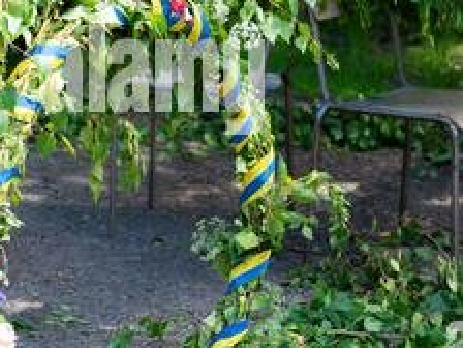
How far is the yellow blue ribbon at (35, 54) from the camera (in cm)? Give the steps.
Opposite edges: (15, 66), (70, 49)
Physical span ≈ 12.1 cm
Span in the image = √((70 − 15)² + (66 − 49)²) = 58 px
Focal length ≈ 1550 px
Distance = focal length × physical span ÷ span in the image = 1550 × 12.1 ÷ 58 = 323.4 cm
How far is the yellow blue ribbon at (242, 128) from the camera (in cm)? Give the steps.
Opposite edges: (241, 107), (241, 148)
Physical span ≈ 9.8 cm
Span in the image = 148 − 107 = 41 px
Distance = focal length × physical span ÷ span in the image = 1550 × 9.8 ÷ 41 = 370.5 cm
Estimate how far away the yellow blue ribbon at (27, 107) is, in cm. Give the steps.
Opposite edges: (14, 107), (42, 107)
Physical span ≈ 5.9 cm
Span in the image = 42 − 14 = 28 px
Distance = focal length × physical span ÷ span in the image = 1550 × 5.9 ÷ 28 = 326.6 cm
